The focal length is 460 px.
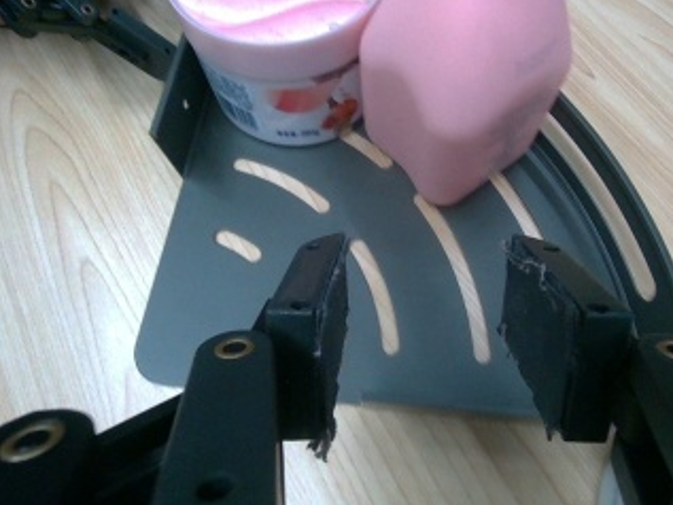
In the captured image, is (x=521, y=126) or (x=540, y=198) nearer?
(x=521, y=126)

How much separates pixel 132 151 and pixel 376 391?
0.18 m

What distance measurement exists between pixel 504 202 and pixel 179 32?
0.21 m

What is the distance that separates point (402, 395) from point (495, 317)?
5.5cm

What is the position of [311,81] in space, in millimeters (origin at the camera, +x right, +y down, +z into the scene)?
(-10, -73, 199)

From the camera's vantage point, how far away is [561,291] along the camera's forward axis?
7.8 centimetres

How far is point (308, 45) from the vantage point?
0.595 ft

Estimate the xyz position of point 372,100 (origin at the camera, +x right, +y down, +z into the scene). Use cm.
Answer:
(1.6, -6.6, 20.0)

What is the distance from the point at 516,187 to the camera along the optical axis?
22.5cm

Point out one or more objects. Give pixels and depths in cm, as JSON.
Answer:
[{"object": "pink-lidded tub", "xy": [272, 62], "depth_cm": 18.6}, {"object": "pink bottle", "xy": [463, 83], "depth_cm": 15.1}]

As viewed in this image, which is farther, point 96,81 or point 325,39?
point 96,81

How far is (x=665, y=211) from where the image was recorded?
8.52 inches

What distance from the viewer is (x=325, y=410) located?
0.266 ft

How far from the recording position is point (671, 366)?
61mm

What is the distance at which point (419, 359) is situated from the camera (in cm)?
19.9

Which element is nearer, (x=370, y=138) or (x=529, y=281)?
(x=529, y=281)

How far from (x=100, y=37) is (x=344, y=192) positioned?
0.14 meters

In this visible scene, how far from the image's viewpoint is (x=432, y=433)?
189 millimetres
